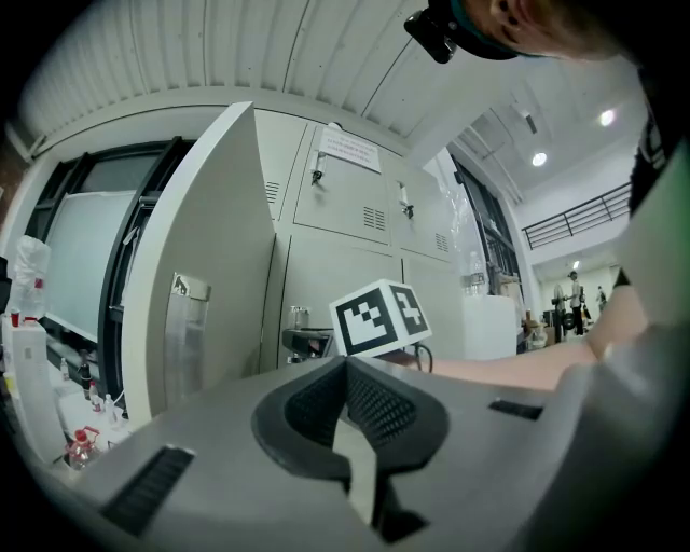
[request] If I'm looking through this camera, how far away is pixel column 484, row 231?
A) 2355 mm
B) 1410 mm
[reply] A
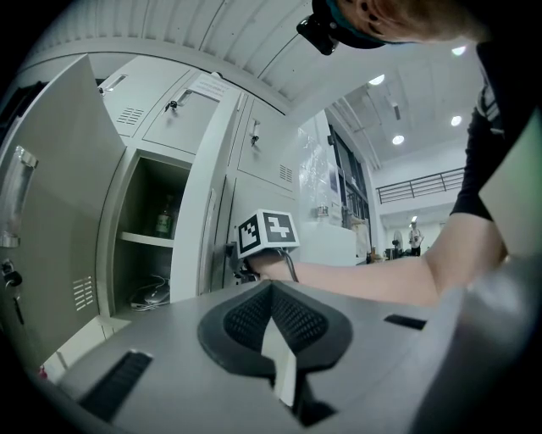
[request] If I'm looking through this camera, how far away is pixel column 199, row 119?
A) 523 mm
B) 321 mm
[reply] B
